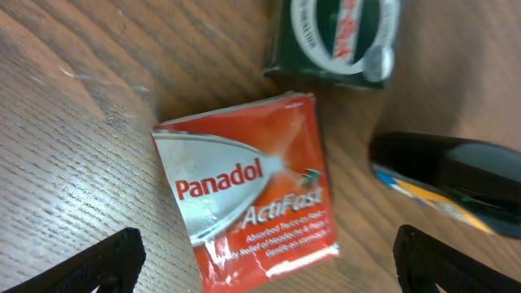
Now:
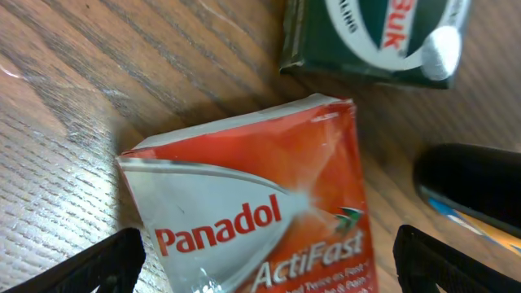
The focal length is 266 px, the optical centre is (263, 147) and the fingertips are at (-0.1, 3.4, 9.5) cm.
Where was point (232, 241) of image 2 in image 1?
[228, 190]
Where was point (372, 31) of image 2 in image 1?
[327, 46]
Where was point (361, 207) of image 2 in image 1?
[320, 170]
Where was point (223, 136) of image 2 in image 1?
[223, 116]
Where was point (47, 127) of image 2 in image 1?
[91, 113]
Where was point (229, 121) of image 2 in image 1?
[226, 108]
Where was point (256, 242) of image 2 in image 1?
[245, 191]
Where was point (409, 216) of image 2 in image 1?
[366, 190]
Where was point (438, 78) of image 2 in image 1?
[375, 80]
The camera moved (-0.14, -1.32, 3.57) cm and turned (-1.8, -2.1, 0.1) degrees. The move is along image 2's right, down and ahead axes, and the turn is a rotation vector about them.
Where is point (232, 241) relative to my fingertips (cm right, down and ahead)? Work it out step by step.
Same point in image 1: (228, 190)
Lens distortion: small
Corrected for the turn = (228, 190) rotated by (1.8, 2.1, -0.1) degrees = (238, 181)
Shift in y = 181 - 241 = -60 px
Pixels from centre = 181 - 147 = 34 px
Depth = (focal length × move down - pixels from centre × move ahead) / shift = (266 × (-1.32) - 34 × 3.57) / (-60) = (-351.12 - 121.38) / (-60) = -472.5 / (-60) = 7.9 cm
Right of the camera = (x - centre x) × depth / focal length = (232 - 263) × 7.9 / 266 = -0.9 cm
Down from the camera = (y - centre y) × depth / focal length = (241 - 147) × 7.9 / 266 = 2.8 cm
From the fingertips = (right, down, depth) - fingertips = (-0.9, 2.8, 7.9) - (-0.1, 3.4, 9.5) = (-0.8, -0.6, -1.6) cm
If I closed now, would that point be between the fingertips? maybe
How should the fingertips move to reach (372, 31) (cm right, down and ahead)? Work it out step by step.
Same point in image 1: (327, 46)
Lens distortion: small
Corrected for the turn = (327, 46) rotated by (1.8, 2.1, -0.1) degrees = (338, 35)
Shift in x = 338 - 372 = -34 px
Pixels from centre = 338 - 263 = 75 px
Depth = (focal length × move right - pixels from centre × move ahead) / shift = (266 × (-0.14) - 75 × 3.57) / (-34) = (-37.24 - 267.75) / (-34) = -304.99 / (-34) = 9.0 cm
Right of the camera = (x - centre x) × depth / focal length = (372 - 263) × 9.0 / 266 = 3.7 cm
Down from the camera = (y - centre y) × depth / focal length = (31 - 147) × 9.0 / 266 = -3.9 cm
From the fingertips = (right, down, depth) - fingertips = (3.7, -3.9, 9.0) - (-0.1, 3.4, 9.5) = (3.8, -7.3, -0.5) cm
If I closed now, would that point be between the fingertips? no
